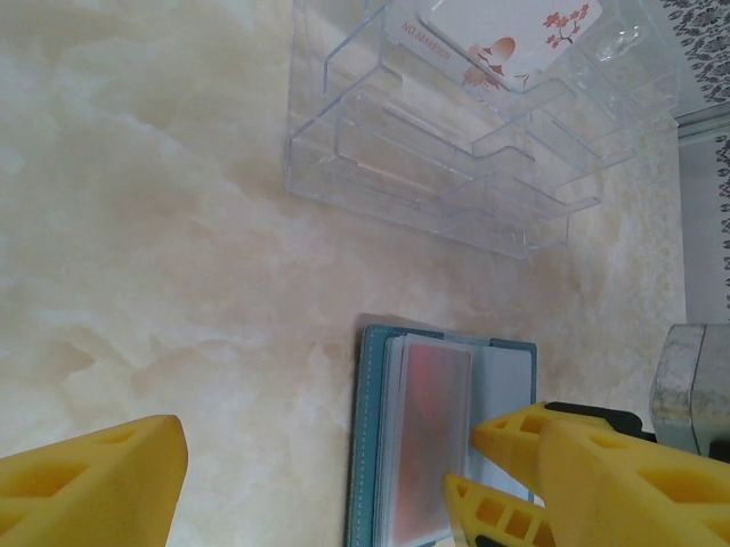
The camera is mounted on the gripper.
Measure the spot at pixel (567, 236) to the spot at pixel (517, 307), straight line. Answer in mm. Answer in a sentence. From the spot at pixel (567, 236) to the spot at pixel (517, 307) it is 107 mm.
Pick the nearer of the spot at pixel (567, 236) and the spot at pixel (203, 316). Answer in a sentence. Between the spot at pixel (567, 236) and the spot at pixel (203, 316), the one that comes first in depth is the spot at pixel (203, 316).
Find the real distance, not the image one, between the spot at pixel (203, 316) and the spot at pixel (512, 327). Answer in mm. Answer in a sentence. The actual distance between the spot at pixel (203, 316) and the spot at pixel (512, 327) is close to 211 mm.
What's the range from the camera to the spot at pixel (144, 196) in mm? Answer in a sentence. From where the picture was taken, the spot at pixel (144, 196) is about 144 mm away.
